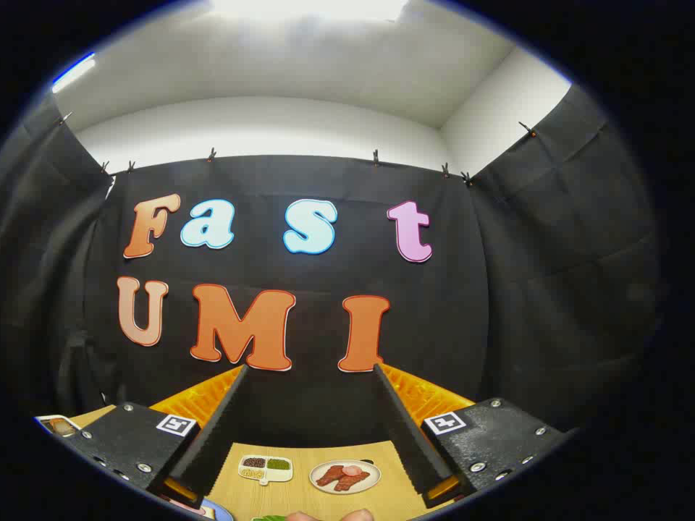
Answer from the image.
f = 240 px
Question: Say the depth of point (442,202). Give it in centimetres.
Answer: Estimated at 96.0 centimetres.

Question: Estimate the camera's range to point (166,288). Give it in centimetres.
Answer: Maybe 67.1 centimetres.

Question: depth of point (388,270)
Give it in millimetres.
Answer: About 815 millimetres.

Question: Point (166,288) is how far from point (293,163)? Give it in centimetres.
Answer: Straight line: 76.5 centimetres.

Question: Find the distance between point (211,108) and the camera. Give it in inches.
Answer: Roughly 57.9 inches.

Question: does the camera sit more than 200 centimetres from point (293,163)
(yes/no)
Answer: no

